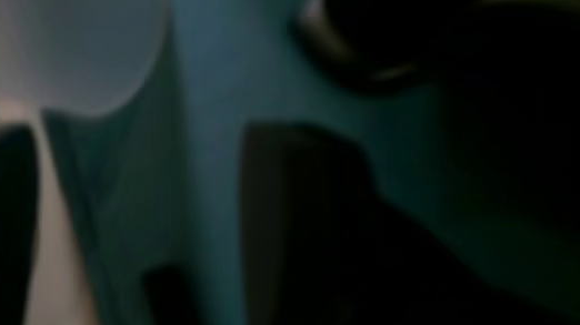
**Estimate the distance from the camera to the surface at (68, 64).**
0.194 m

**Depth reading at the surface at (237, 122)?**
0.197 m

**Find the depth of the surface at (195, 44).**
0.205 m

**Say whether the surface at (529, 254) sits closer to the lens than the surface at (90, 114) does. Reply YES or NO.**
YES

